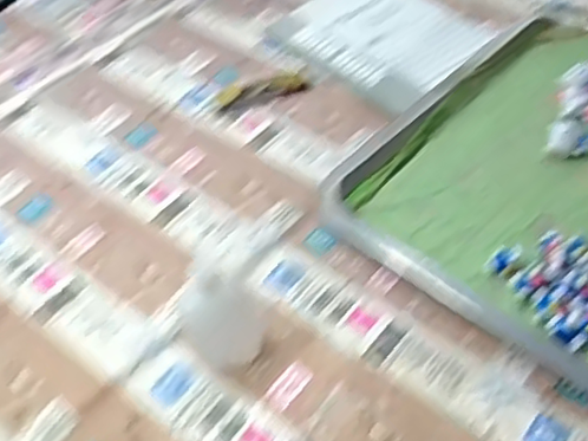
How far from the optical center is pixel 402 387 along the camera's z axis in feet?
1.417

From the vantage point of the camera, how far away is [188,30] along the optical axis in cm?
70.5

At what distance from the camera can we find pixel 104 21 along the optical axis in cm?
72.4

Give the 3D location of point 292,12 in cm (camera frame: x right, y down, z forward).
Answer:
(-0.1, -19.4, 68.4)

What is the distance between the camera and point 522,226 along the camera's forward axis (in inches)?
19.19

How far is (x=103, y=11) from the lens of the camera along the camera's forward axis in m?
0.734

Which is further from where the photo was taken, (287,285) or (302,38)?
(302,38)

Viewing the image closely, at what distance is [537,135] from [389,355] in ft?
0.687

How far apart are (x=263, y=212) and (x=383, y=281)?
106 millimetres

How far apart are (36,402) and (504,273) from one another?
28.7 centimetres

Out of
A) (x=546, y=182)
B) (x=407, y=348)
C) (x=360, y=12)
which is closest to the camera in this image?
(x=407, y=348)

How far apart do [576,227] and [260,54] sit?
324mm

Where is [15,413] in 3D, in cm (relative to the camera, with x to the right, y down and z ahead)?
(-15.3, 10.6, 45.3)

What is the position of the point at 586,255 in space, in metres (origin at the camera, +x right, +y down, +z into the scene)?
(0.184, 0.023, 0.452)

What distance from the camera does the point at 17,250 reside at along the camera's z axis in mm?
537

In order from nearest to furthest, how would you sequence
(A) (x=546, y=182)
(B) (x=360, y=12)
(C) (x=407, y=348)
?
(C) (x=407, y=348) < (A) (x=546, y=182) < (B) (x=360, y=12)

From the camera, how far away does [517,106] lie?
0.554 meters

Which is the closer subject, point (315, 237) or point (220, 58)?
point (315, 237)

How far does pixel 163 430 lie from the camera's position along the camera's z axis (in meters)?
0.434

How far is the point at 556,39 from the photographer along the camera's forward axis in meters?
0.598

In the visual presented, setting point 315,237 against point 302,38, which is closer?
point 315,237

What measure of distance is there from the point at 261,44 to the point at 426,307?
12.58 inches

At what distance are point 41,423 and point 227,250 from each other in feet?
0.490
